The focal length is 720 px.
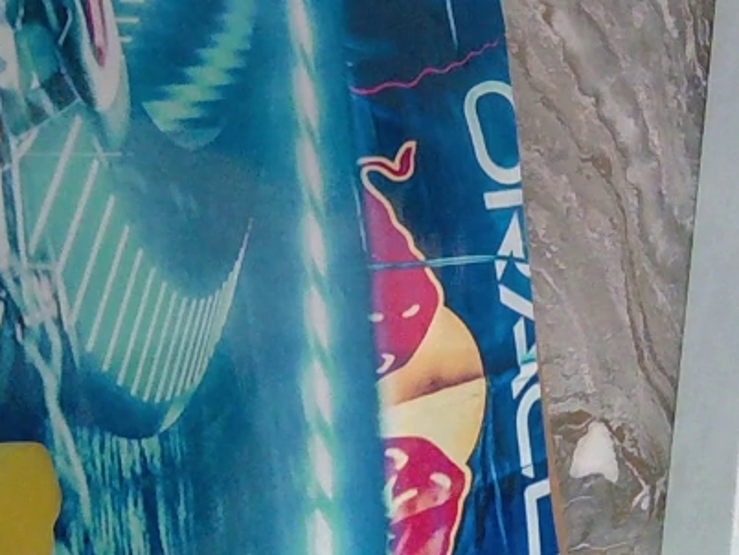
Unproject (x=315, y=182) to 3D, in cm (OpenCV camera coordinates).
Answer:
(-1.3, -2.3, 17.3)

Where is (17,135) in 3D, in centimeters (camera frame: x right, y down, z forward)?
(-6.9, -2.8, 14.1)

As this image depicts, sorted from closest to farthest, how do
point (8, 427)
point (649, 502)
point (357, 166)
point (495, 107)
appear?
point (8, 427), point (357, 166), point (495, 107), point (649, 502)

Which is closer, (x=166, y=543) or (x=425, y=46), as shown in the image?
(x=166, y=543)

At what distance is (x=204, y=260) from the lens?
0.160m

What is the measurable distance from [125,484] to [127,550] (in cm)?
1.3

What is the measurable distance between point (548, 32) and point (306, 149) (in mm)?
95

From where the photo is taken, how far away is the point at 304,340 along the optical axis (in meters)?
0.172

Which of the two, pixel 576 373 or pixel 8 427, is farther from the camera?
pixel 576 373

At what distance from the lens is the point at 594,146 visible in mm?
226

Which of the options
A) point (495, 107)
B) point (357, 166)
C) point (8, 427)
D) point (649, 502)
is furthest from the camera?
point (649, 502)

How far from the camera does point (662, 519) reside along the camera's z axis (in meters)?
0.241

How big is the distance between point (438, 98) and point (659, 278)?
106 millimetres

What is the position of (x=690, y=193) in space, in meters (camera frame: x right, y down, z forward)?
(0.114, -0.030, 0.251)

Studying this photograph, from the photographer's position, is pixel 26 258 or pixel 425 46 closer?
pixel 26 258

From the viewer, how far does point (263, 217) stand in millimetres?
167

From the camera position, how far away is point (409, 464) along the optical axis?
185 millimetres

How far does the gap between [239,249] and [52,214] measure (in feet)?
0.129

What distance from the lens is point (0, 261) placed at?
0.140 m

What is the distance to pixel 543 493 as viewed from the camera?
0.211 meters

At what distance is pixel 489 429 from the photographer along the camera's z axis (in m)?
0.200

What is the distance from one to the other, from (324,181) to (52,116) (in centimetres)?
6.1

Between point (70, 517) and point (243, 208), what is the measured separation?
0.071m
